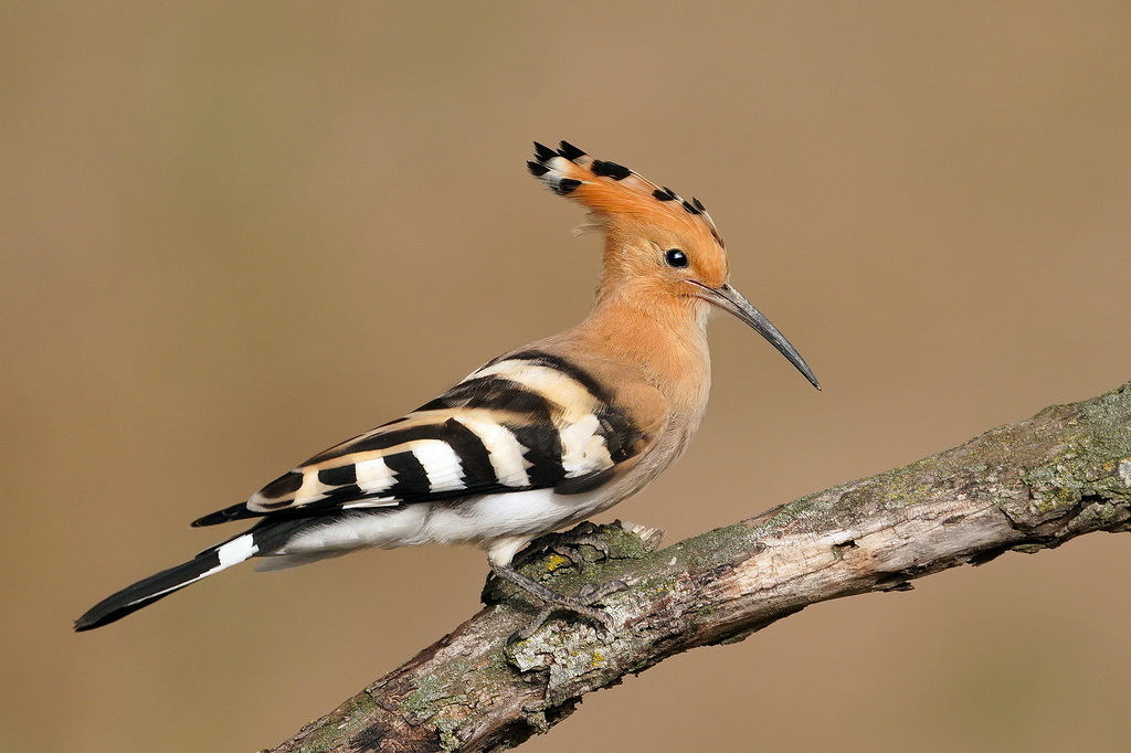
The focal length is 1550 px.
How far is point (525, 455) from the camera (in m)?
0.48
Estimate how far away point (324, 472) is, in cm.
46.4
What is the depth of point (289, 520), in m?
0.47
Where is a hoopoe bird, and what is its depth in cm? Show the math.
Position in the image: (516, 413)
Edges: (75, 627), (725, 272)
Apparent span = √((725 - 75)² + (627 - 272)²) = 741 px
Real span ≈ 23.5 cm
Depth = focal length · real span / apparent span = 1550 · 23.5 / 741 = 49.2 cm
